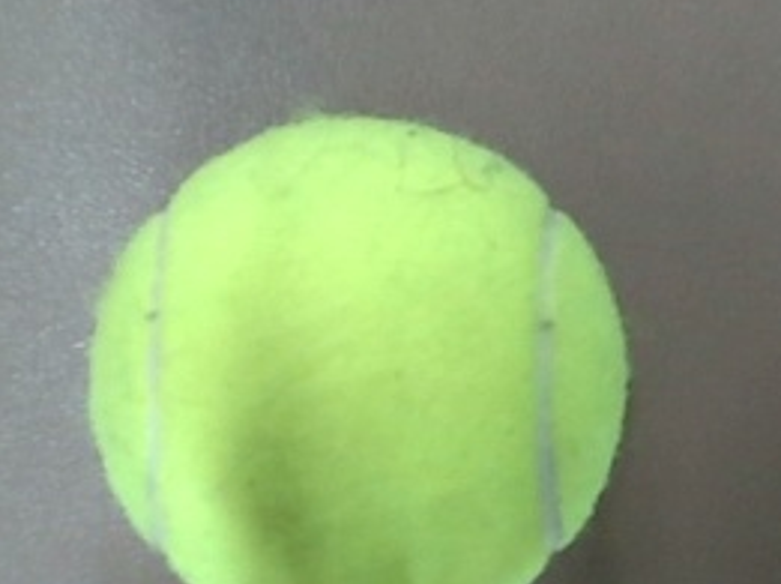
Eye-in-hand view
The camera sees the tennis ball at a depth of 0.125 m.
The true width of the tennis ball is 0.063 m.
